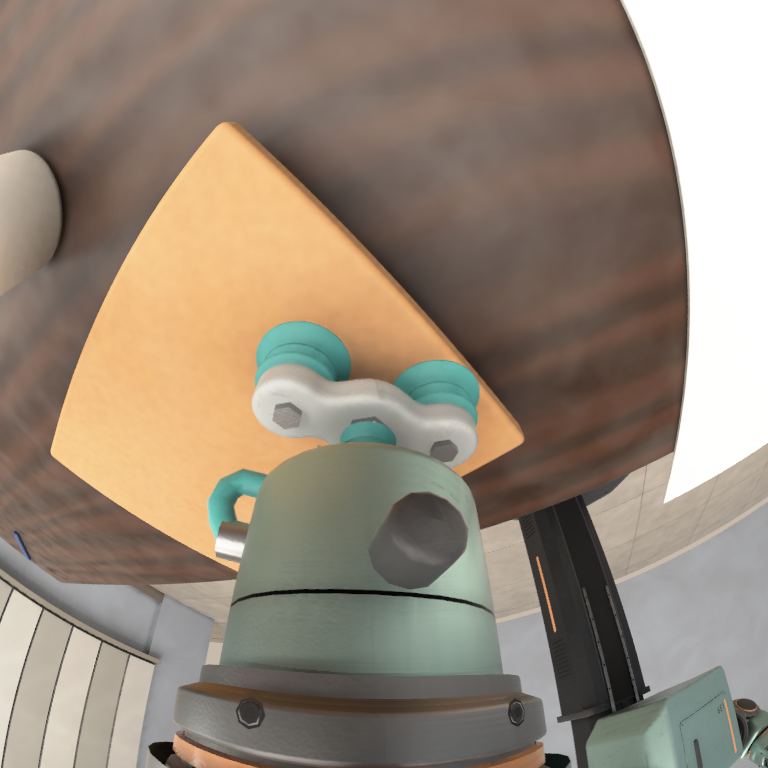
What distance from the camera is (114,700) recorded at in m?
1.406

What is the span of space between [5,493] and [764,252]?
2.237 ft

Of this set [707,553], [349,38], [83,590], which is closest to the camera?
[349,38]

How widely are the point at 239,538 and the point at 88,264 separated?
142mm

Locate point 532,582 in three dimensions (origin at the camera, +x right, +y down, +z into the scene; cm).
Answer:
(99.8, 133.4, 209.1)

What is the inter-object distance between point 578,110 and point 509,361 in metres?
0.107

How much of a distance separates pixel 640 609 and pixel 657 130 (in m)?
3.436

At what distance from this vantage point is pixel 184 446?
0.148 metres

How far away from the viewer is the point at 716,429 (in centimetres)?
18.3

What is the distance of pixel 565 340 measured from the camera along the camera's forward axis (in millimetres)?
147

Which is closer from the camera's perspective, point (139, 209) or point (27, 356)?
point (139, 209)

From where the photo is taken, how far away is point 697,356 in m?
0.147

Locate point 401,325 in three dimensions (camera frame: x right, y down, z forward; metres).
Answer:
(0.005, -0.018, 0.114)

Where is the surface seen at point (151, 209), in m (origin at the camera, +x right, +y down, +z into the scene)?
(-0.089, -0.066, 0.110)

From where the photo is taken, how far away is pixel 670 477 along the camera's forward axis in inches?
8.32

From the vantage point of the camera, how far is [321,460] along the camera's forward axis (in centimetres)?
6.6

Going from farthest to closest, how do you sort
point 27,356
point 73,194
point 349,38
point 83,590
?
point 83,590
point 27,356
point 73,194
point 349,38

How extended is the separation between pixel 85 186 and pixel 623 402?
0.901ft

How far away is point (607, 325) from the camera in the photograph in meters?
0.142

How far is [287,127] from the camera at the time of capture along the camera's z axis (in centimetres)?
9.7

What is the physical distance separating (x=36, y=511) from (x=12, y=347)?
0.262 m

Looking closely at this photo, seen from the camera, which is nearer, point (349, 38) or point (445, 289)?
point (349, 38)

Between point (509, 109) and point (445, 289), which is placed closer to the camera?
point (509, 109)
